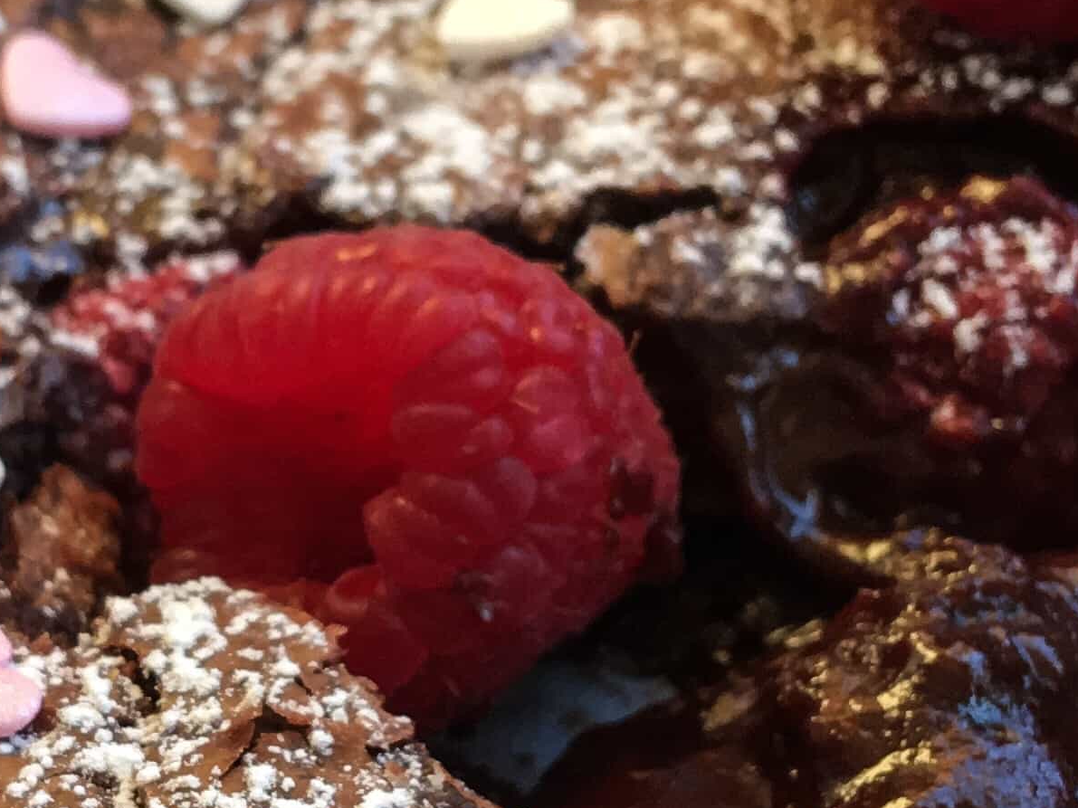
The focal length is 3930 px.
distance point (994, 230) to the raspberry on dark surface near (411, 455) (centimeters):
3.5
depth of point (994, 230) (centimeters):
17.6
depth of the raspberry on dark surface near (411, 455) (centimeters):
15.8
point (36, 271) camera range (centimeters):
17.6
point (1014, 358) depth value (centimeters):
17.4
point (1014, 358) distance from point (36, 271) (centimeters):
4.3
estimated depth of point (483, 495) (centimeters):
15.7
